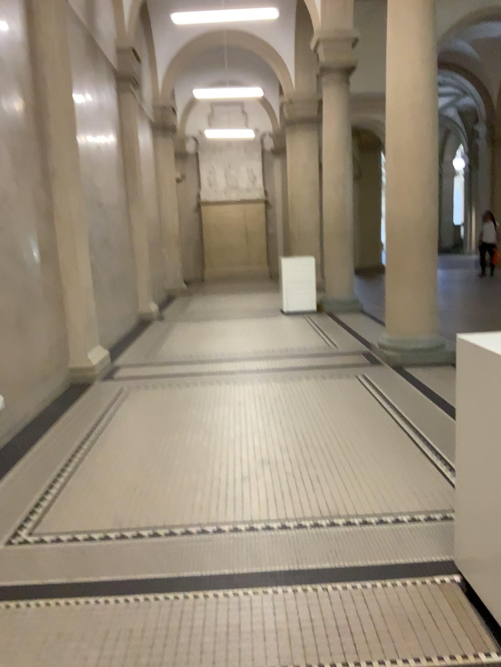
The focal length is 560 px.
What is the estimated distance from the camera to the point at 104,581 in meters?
2.38

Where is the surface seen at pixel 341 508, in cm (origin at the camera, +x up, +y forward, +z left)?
(-91, 288, -46)

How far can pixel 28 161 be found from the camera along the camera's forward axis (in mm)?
4871

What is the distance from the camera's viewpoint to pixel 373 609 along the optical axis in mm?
2109

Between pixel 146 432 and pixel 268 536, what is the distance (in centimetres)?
173

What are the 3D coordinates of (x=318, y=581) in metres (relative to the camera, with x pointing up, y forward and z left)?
(-1.02, 2.30, -0.27)

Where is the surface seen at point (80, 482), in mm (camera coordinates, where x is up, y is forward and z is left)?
(-900, 3354, 1019)

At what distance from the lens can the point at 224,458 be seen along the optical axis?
11.8 ft

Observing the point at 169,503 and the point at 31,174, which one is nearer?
the point at 169,503

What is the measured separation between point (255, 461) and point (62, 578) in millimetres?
1415

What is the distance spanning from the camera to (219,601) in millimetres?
2205

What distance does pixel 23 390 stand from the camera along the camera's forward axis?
4539 millimetres

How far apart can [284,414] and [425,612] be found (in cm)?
240

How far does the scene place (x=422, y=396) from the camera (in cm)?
463

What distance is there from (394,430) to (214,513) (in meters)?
1.60

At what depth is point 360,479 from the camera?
3.19m

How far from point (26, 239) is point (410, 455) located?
3.49 m

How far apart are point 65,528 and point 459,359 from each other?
2.06 meters

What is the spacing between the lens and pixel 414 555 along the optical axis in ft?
8.03
